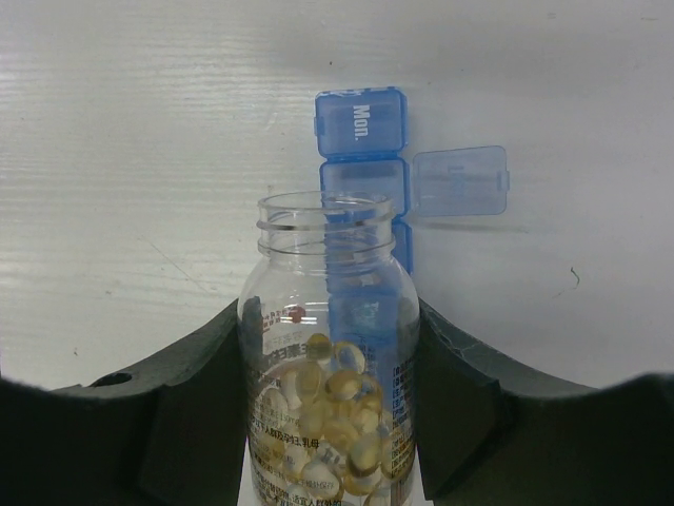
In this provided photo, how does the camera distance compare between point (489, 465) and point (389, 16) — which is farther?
point (389, 16)

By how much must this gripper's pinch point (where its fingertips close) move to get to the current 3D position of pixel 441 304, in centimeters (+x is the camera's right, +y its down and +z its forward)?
(5.5, 0.8, 6.0)

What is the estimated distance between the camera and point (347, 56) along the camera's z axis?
19.4 cm

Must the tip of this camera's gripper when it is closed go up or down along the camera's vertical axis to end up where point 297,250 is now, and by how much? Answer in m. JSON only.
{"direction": "up", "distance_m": 0.018}

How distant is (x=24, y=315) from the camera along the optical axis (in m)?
0.221

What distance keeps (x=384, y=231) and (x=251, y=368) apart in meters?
0.048

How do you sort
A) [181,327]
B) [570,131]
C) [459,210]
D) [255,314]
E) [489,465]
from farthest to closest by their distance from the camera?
1. [181,327]
2. [570,131]
3. [459,210]
4. [255,314]
5. [489,465]

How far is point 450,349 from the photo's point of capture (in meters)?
0.092

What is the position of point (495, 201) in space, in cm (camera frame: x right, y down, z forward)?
(6.5, -2.1, 16.7)

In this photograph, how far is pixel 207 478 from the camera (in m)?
0.086

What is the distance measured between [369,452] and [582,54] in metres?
0.198

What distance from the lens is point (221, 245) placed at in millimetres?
210

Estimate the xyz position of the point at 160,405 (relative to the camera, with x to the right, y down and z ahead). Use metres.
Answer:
(-0.027, 0.023, 0.062)

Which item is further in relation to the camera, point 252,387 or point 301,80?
point 301,80

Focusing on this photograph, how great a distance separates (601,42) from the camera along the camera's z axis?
18.8cm

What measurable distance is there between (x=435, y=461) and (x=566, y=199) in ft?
0.503

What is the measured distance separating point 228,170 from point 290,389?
0.451 feet

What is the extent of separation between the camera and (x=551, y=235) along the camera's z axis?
0.663 ft

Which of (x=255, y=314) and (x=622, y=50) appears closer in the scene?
(x=255, y=314)

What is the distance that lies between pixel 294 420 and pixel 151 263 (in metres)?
0.149

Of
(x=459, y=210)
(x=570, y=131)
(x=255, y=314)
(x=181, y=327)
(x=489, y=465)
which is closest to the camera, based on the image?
(x=489, y=465)

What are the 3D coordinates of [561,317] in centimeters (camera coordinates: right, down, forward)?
(11.4, 3.2, 20.8)

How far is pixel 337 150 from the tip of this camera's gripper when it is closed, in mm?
69

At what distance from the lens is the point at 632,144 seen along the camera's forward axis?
7.63 inches

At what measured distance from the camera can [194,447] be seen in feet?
0.254

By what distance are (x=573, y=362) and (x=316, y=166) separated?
0.544 feet

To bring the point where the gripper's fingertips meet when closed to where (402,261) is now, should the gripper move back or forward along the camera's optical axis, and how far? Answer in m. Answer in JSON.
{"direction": "forward", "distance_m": 0.036}
